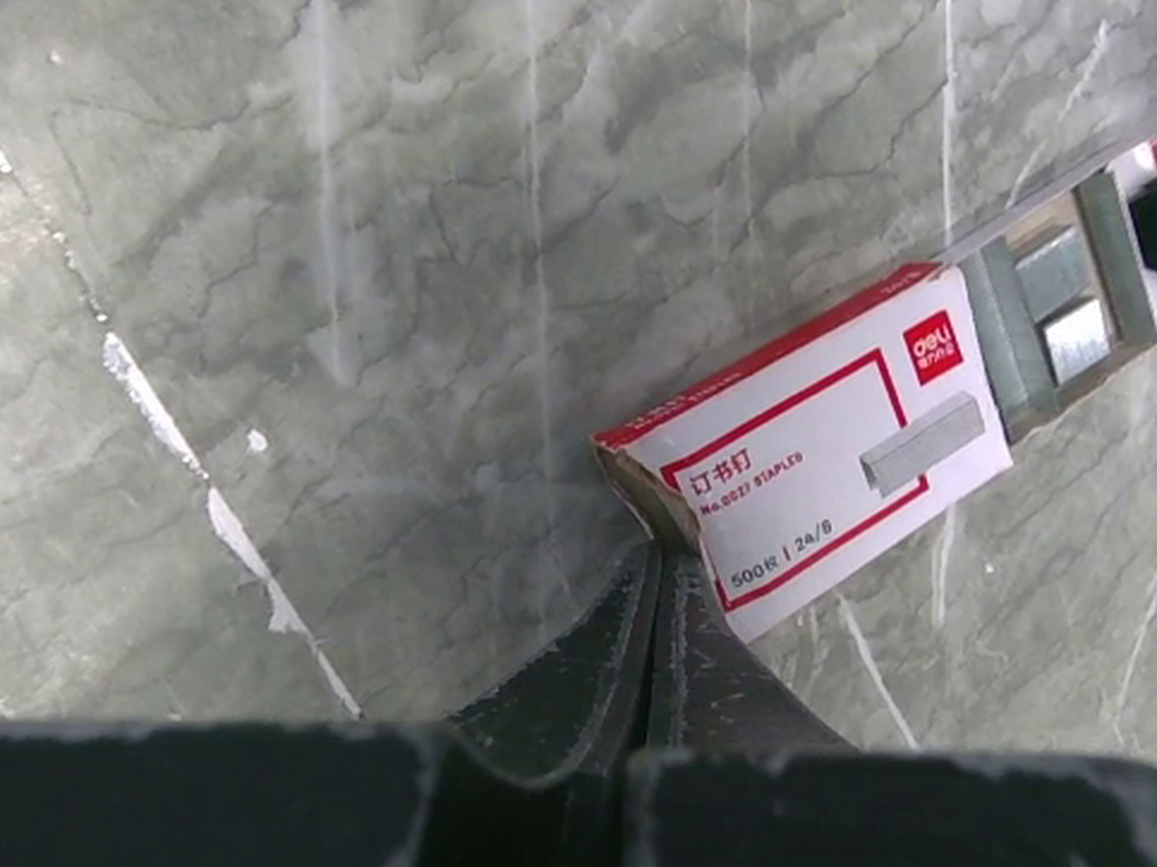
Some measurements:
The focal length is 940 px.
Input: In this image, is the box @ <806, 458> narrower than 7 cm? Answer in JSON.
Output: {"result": true}
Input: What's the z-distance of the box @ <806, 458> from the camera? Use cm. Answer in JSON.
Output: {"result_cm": 14.8}
